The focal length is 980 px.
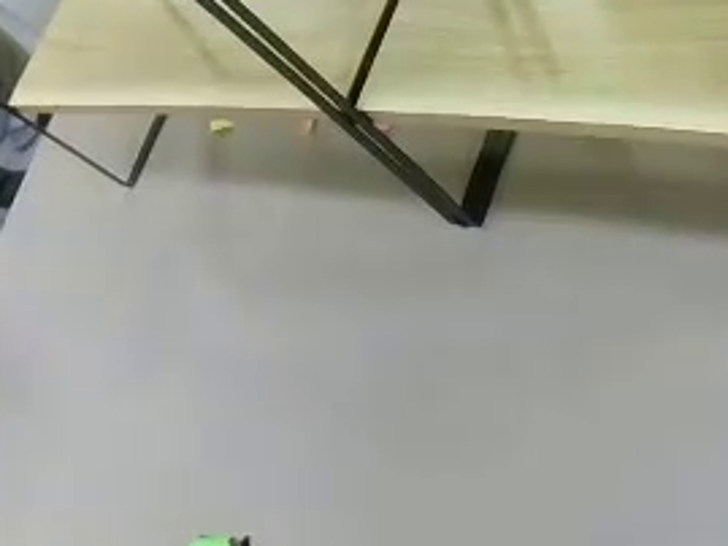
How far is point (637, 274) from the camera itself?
61.5 centimetres

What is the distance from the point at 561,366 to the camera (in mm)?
623

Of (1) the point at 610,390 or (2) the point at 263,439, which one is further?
(2) the point at 263,439

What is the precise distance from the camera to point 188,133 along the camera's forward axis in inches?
37.22

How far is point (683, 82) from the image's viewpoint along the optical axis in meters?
0.46

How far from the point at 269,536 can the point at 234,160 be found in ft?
1.14

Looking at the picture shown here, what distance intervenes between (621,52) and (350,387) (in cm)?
33.1

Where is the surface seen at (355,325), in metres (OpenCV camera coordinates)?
(-0.006, 0.039, 0.732)

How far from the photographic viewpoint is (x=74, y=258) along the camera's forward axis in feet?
3.21

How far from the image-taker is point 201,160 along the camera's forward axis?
2.998 ft

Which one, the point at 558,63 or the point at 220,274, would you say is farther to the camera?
the point at 220,274

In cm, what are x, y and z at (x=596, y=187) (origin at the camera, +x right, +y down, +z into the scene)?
(15.9, -5.9, 65.8)

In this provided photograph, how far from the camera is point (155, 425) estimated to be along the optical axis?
0.82 m

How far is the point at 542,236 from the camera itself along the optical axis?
2.192 feet

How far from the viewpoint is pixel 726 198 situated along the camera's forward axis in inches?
23.55

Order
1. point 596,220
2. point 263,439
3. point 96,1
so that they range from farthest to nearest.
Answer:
point 96,1
point 263,439
point 596,220

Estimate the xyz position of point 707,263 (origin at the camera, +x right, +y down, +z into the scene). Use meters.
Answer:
(0.215, -0.007, 0.589)

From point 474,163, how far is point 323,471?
0.829 ft

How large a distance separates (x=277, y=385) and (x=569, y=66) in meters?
0.36

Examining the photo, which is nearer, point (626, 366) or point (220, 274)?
point (626, 366)

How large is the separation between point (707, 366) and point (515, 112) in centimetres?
19.6

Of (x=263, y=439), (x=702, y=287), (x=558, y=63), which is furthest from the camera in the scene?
(x=263, y=439)

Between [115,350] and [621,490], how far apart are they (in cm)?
50.2
